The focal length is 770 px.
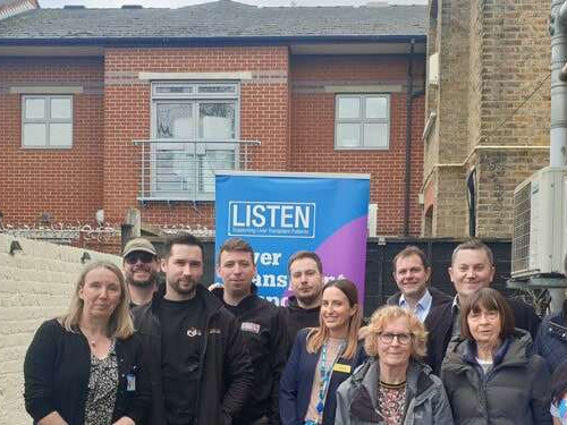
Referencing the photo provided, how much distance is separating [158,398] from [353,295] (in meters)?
1.15

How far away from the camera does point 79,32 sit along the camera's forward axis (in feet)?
54.5

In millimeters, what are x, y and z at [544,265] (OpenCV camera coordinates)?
(1933, 394, 5625)

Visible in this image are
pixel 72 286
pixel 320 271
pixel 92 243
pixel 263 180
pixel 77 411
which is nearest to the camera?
pixel 77 411

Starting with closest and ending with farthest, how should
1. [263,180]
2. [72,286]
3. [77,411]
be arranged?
[77,411], [263,180], [72,286]

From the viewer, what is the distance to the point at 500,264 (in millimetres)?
8594

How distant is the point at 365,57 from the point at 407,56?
0.88 meters

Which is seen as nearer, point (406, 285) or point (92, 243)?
point (406, 285)

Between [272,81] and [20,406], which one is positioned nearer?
[20,406]

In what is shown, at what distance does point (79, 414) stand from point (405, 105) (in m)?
13.3

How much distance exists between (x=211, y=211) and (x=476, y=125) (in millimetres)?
7603

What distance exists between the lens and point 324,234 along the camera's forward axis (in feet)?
20.2

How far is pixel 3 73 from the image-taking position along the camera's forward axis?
16.9 m

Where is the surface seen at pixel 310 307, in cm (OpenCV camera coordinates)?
(16, 56, 454)

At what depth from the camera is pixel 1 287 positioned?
6.33 metres

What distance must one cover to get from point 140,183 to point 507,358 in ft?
43.6

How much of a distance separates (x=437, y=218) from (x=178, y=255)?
8160 millimetres

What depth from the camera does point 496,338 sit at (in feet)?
11.5

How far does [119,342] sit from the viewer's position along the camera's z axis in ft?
12.6

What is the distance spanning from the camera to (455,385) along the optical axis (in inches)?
138

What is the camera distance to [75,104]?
663 inches

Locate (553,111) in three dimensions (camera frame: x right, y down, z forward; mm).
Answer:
(2240, -836, 6298)

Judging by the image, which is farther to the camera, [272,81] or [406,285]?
[272,81]
